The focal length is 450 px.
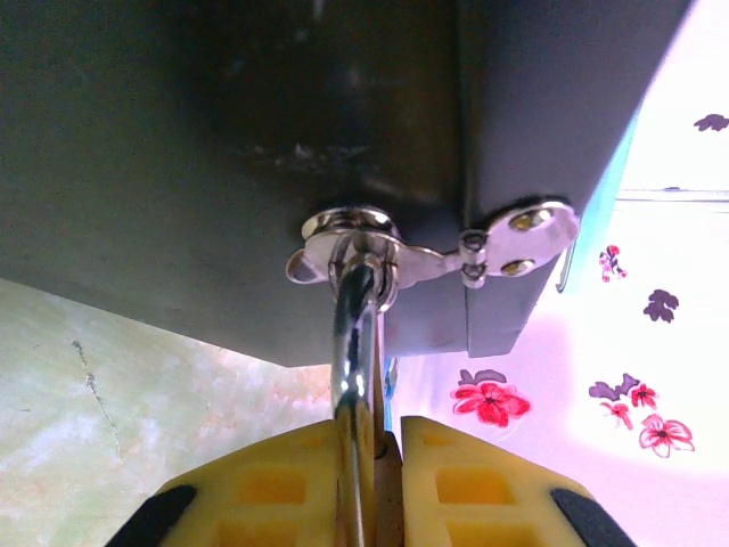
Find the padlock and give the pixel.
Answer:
(355,342)

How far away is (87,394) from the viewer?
129 mm

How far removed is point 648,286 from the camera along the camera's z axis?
726 millimetres

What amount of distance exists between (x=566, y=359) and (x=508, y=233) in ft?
2.350

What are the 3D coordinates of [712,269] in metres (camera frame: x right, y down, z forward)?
(0.562, -0.006, 0.715)

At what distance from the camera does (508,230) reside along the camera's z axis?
69mm

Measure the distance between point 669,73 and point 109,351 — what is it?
0.678 m

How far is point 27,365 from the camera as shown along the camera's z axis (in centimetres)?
11.1

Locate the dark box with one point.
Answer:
(206,137)

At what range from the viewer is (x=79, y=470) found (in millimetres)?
128

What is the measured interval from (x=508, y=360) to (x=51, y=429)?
0.689 meters

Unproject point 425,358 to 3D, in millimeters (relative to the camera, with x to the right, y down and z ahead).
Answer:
(102, 143, 750)

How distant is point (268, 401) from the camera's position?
9.57 inches

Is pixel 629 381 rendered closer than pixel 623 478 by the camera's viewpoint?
No

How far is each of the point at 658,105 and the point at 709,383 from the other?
40.8 cm

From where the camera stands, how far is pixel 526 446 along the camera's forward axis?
0.663 meters

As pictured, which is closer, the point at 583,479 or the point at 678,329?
the point at 583,479

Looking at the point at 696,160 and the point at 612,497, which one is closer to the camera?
the point at 612,497

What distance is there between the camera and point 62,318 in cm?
11.9
